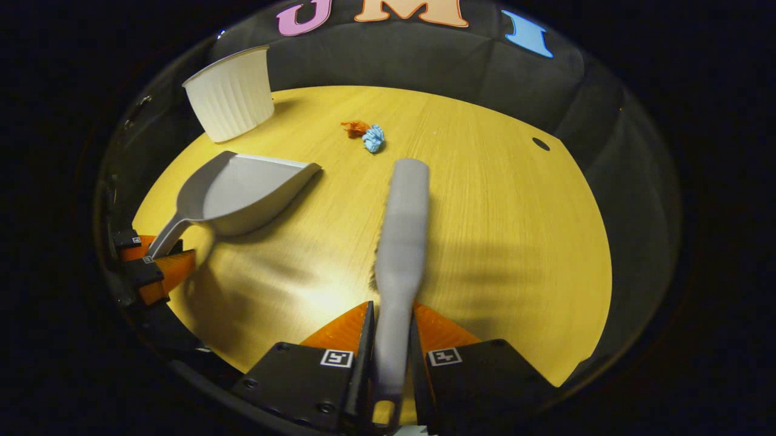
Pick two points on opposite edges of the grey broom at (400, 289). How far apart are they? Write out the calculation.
Real size ≈ 2.7 cm
Edges: (376, 286), (418, 292)
Size in pixels = √((418 - 376)² + (292 - 286)²) = 42 px
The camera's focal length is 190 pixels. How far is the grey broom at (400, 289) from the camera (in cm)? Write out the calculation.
Distance = focal length · real size / size in pixels = 190 · 2.7 / 42 = 12.2 cm
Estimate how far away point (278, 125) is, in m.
0.32
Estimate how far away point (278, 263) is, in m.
0.17
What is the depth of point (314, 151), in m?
0.27
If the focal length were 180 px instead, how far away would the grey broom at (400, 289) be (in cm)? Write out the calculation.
Distance = focal length · real size / size in pixels = 180 · 2.7 / 42 = 11.6 cm
